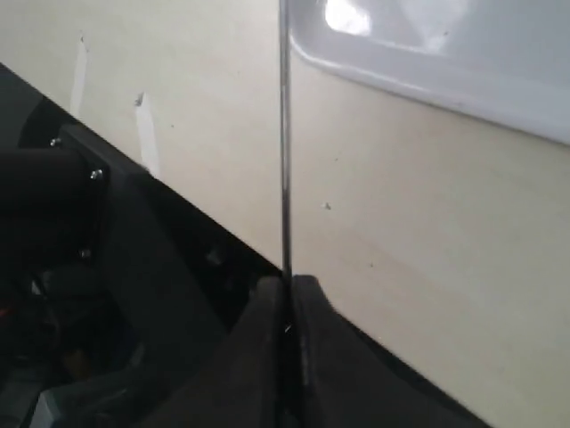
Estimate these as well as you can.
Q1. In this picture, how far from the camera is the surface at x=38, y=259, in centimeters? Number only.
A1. 33.7

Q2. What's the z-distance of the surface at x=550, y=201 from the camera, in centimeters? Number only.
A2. 16.7

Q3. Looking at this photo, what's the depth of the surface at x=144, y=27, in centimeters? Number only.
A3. 32.9

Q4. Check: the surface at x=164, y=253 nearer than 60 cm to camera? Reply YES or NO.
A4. YES.

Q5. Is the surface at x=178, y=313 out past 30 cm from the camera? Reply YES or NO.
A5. YES.

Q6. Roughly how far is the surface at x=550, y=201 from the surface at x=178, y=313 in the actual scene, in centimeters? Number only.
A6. 28.4

